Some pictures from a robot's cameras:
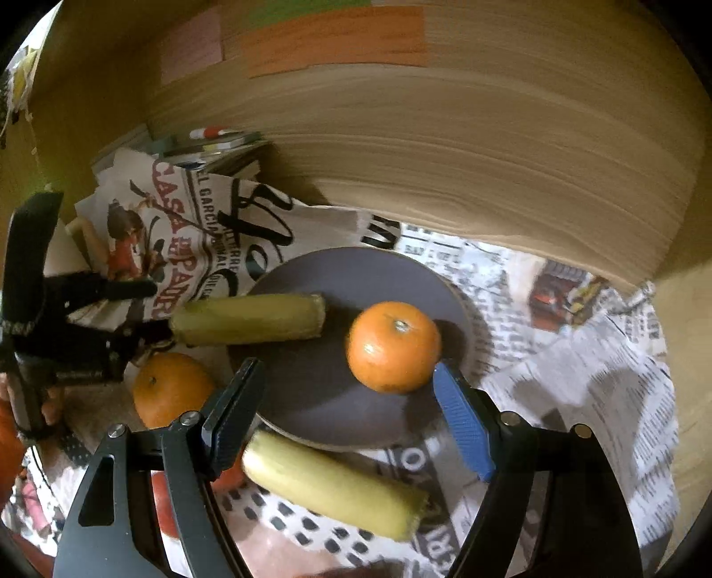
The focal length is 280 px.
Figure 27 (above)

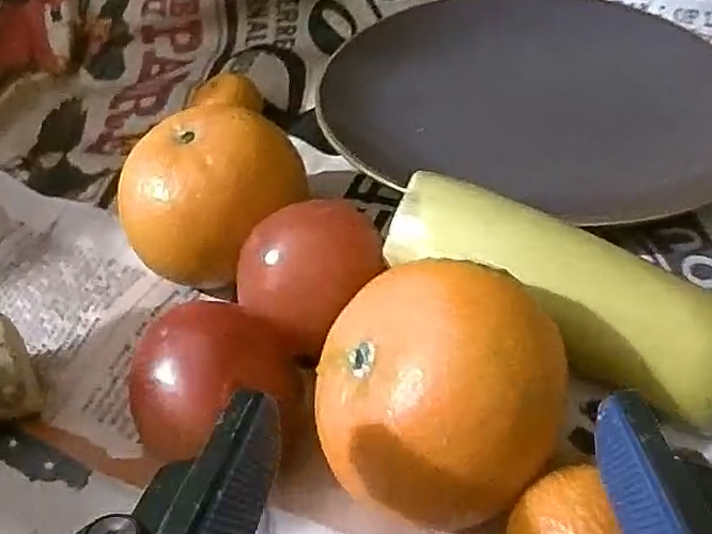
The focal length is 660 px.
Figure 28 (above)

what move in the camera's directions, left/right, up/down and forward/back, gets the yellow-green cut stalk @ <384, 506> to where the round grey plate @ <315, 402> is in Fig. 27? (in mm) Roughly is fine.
Left: 41 mm, up: 37 mm, forward: 67 mm.

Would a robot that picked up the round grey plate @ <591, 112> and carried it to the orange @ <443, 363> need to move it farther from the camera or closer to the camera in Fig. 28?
Closer.

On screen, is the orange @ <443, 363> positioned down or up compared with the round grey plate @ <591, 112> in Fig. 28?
Down.

